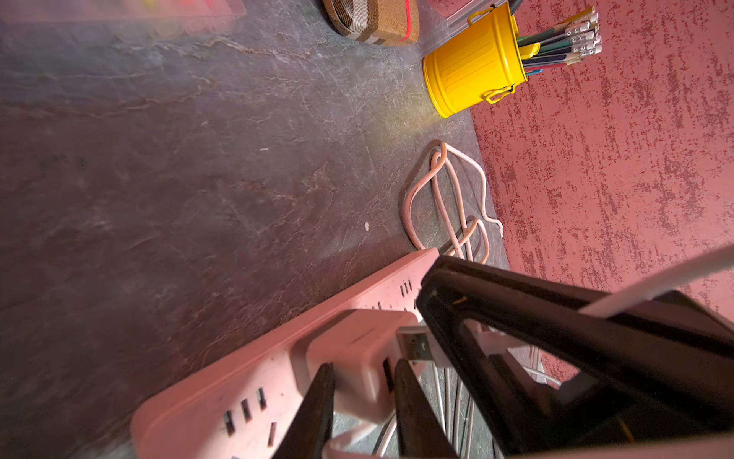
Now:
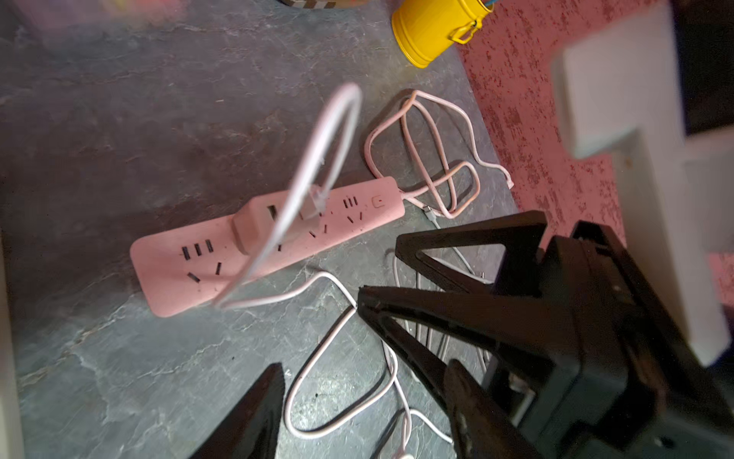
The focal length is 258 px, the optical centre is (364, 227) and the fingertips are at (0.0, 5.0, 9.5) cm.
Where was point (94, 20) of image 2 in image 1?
[105, 20]
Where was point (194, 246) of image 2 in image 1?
[240, 407]
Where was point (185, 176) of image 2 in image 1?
[214, 264]
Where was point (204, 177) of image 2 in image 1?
[239, 263]
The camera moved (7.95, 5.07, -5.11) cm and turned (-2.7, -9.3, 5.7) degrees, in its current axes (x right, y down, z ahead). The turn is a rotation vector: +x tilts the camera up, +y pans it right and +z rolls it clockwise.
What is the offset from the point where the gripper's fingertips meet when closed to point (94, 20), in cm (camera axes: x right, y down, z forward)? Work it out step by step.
Match in image 1: (105, 20)
Lens distortion: small
Without the rotation = (105, 20) rotated by (2.7, 9.3, -5.7) degrees = (154, 52)
Parallax in x = 154 - 94 = 60 px
Pixels from centre = 154 - 364 = -210 px
Depth = (focal length * move right - pixels from centre * move ahead) / parallax = (258 * 7.95 - (-210) * (-5.11)) / 60 = (2051.1 - 1073.1) / 60 = 978 / 60 = 16.3 cm
Right of the camera ≈ -17.1 cm
Down from the camera ≈ -12.3 cm
Offset = (right, down, depth) - fingertips = (-17.1, -12.3, 16.3) - (0.0, 5.0, 9.5) = (-17.1, -17.3, 6.8) cm
Would closing now pinch that exact spot? no
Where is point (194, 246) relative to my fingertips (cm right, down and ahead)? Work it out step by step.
Match in image 1: (240, 407)
Lens distortion: small
Without the rotation = (240, 407) rotated by (2.7, 9.3, -5.7) degrees = (307, 389)
Parallax in y = 389 - 246 = 143 px
Pixels from centre = 389 - 227 = 162 px
Depth = (focal length * move down - pixels from centre * move ahead) / parallax = (258 * 5.07 - 162 * (-5.11)) / 143 = (1308.06 - (-827.82)) / 143 = 2135.88 / 143 = 14.9 cm
Right of the camera = (x - centre x) * depth / focal length = (194 - 364) * 14.9 / 258 = -9.8 cm
Down from the camera = (y - centre y) * depth / focal length = (246 - 227) * 14.9 / 258 = 1.1 cm
Offset = (right, down, depth) - fingertips = (-9.8, 1.1, 14.9) - (0.0, 5.0, 9.5) = (-9.8, -3.9, 5.4) cm
Would closing now pinch that exact spot? no
